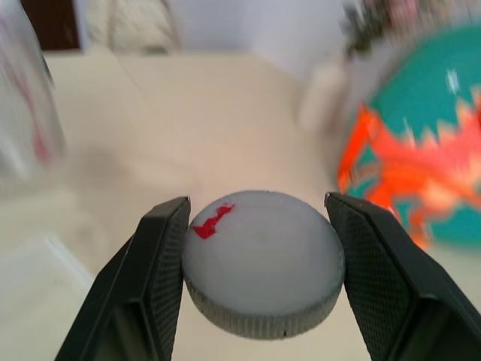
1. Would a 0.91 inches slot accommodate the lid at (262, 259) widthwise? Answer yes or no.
no
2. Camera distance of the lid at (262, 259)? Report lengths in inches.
About 3.1 inches from the camera.
